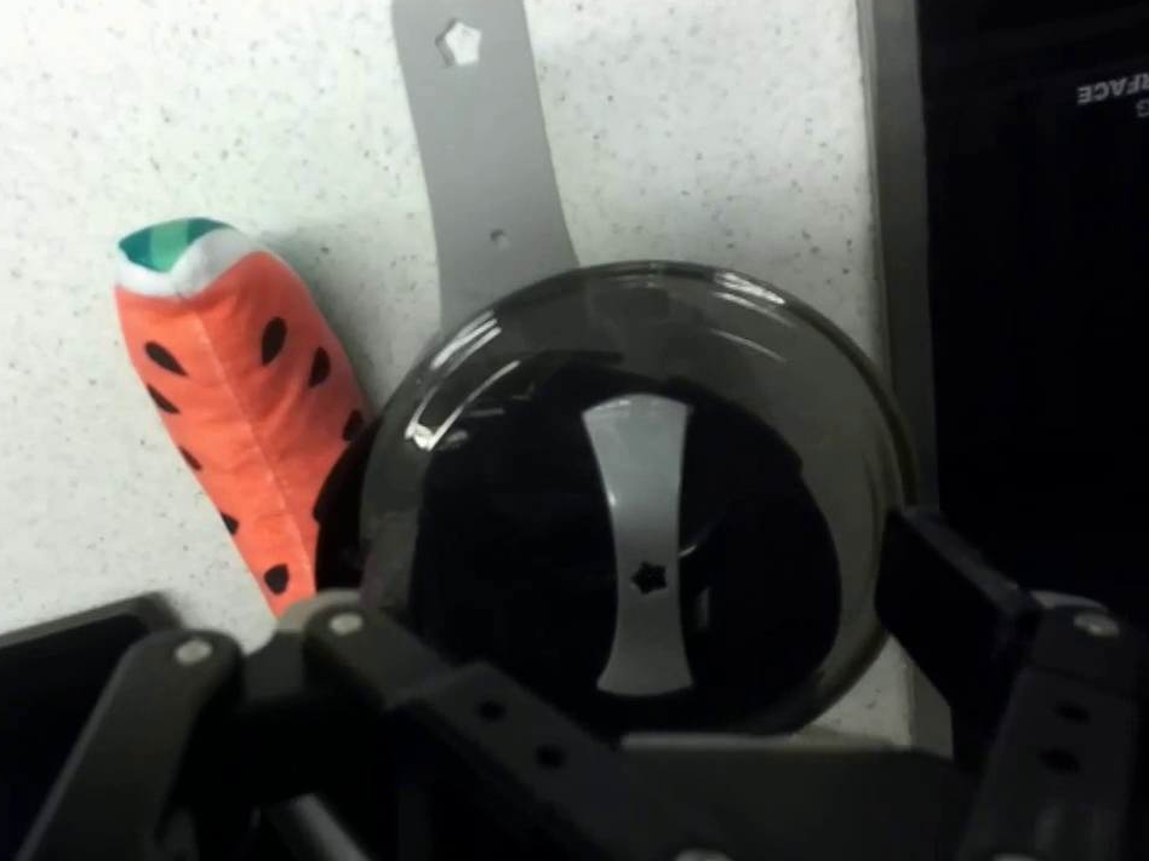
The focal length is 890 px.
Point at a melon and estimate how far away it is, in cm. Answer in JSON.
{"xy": [239, 408], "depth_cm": 20.5}
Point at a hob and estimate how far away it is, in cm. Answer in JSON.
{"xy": [1069, 340], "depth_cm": 22.5}
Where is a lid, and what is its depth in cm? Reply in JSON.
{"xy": [642, 509], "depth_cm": 16.0}
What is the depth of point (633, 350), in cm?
15.7
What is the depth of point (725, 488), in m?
0.160
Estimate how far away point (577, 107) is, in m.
0.217
